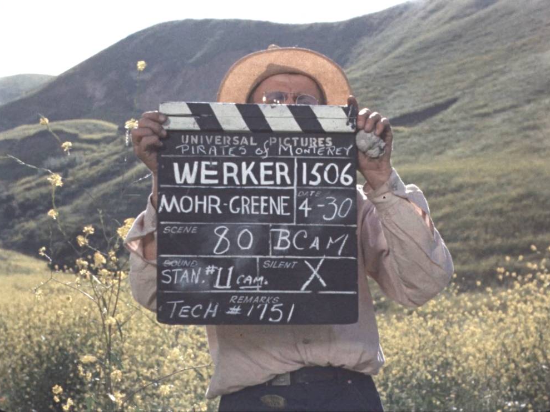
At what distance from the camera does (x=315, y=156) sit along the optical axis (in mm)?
3230

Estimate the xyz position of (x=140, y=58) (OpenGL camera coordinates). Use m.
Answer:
(-2.92, 3.21, -18.21)

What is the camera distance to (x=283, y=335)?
3.15 m

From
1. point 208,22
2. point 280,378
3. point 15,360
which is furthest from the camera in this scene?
point 208,22

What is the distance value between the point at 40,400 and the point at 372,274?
4480 millimetres

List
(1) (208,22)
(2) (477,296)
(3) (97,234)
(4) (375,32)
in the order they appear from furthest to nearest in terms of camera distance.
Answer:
(4) (375,32) > (1) (208,22) > (3) (97,234) > (2) (477,296)

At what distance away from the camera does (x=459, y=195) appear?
20.6m

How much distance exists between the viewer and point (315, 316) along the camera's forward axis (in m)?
3.12

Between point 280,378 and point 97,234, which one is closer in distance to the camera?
point 280,378

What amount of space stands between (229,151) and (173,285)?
1.82ft

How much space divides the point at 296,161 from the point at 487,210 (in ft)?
55.2

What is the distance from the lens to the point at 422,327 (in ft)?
24.8

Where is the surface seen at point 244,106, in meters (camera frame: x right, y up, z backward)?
(-0.11, 0.38, -3.17)

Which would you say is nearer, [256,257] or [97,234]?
[256,257]

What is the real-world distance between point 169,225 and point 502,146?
879 inches

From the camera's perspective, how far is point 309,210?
3.21 m

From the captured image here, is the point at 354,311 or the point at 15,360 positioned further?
the point at 15,360

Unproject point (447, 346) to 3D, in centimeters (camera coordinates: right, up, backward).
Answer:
(143, -117, -694)

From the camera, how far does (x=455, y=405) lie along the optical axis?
6.51m

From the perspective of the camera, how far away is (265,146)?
10.6 feet

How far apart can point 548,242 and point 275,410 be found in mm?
15281

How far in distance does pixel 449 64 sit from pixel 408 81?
182 cm

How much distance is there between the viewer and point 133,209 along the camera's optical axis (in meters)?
17.9
